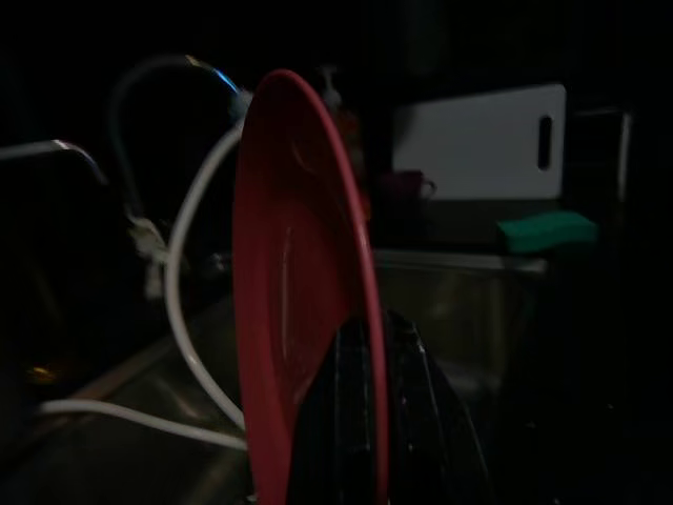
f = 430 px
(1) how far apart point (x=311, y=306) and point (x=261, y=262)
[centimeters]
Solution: About 5.5cm apart.
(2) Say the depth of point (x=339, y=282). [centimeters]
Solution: About 14.8cm.
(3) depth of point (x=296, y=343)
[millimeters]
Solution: It's 186mm away.
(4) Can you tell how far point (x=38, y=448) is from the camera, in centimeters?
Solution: Roughly 39.7cm from the viewpoint.
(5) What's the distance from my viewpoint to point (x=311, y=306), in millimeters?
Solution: Somewhere near 170mm.
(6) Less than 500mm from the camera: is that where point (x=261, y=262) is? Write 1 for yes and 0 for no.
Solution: 1
